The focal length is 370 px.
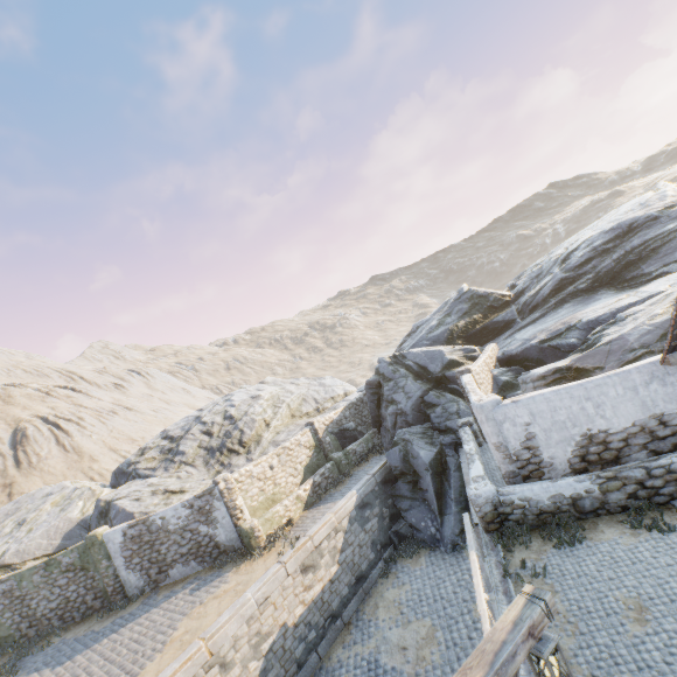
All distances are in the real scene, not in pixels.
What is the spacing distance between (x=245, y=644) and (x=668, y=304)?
16.5 metres

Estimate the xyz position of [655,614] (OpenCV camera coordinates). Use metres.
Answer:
(5.13, 4.47, 5.76)

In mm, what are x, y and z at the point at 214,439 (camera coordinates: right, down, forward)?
(-8055, 6666, 24325)

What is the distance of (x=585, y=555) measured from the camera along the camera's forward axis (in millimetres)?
7523

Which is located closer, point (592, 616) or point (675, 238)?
point (592, 616)

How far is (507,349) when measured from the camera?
19315 millimetres

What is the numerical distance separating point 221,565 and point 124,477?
43.0 ft

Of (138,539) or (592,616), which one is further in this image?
(138,539)

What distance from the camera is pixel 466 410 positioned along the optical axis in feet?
55.5

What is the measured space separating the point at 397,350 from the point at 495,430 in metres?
23.6

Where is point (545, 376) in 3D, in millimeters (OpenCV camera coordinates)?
(7464, 1406, 13199)

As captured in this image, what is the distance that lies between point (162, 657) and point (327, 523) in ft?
20.9

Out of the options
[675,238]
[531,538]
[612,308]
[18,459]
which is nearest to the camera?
[531,538]

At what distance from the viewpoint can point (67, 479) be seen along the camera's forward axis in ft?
129

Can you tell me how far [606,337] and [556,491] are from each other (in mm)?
6734

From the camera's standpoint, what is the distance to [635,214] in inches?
796

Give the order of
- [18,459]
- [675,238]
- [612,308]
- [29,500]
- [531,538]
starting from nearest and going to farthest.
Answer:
[531,538]
[612,308]
[675,238]
[29,500]
[18,459]

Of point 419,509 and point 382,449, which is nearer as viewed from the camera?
point 419,509

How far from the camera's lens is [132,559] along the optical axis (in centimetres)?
1578

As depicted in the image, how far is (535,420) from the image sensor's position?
30.1 feet

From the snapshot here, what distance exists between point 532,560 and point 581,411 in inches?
142

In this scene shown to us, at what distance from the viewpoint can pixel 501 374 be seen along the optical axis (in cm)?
1789

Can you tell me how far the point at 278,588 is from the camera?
40.3ft
